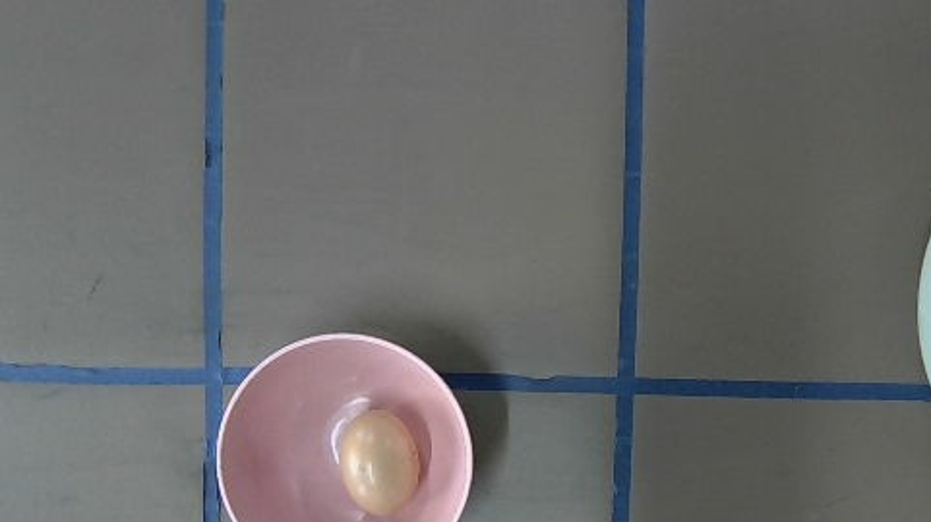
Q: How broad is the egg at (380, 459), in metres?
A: Approx. 0.045m
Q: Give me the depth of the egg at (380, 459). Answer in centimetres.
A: Approx. 50.4cm
